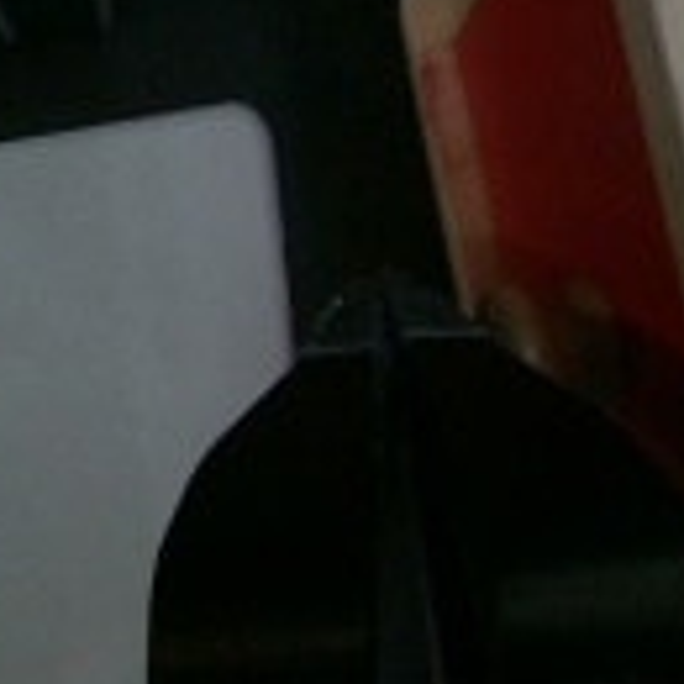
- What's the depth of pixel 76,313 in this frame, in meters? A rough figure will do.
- approximately 0.18 meters
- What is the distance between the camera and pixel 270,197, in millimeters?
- approximately 189 millimeters
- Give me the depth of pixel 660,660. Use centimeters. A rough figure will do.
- approximately 7 centimeters
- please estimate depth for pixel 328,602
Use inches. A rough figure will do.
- approximately 3 inches
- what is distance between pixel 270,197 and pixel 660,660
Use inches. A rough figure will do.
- approximately 5 inches
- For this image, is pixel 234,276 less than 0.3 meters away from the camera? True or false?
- true
